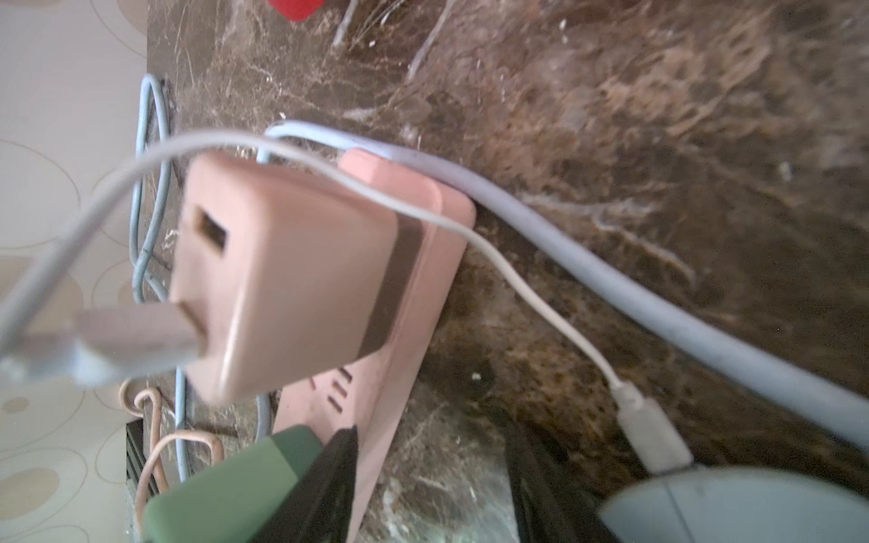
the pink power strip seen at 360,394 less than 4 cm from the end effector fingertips yes
